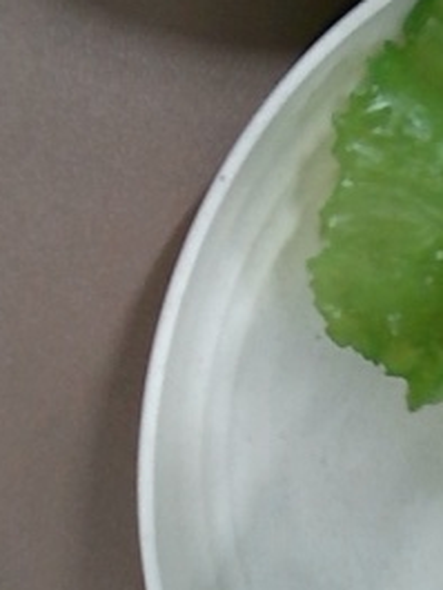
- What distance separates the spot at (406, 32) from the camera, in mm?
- I'd say 167 millimeters.
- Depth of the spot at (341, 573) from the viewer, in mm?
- The spot at (341, 573) sits about 178 millimeters away.
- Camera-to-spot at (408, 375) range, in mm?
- Its depth is about 174 millimeters.
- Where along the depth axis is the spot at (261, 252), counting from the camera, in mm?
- Estimated at 169 millimeters.
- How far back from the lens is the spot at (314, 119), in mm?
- The spot at (314, 119) sits about 165 millimeters away.
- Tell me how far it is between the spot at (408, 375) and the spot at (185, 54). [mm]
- Straight line: 80 millimeters.
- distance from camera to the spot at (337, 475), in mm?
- Roughly 177 millimeters.
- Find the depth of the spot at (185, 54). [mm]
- Depth: 180 millimeters.
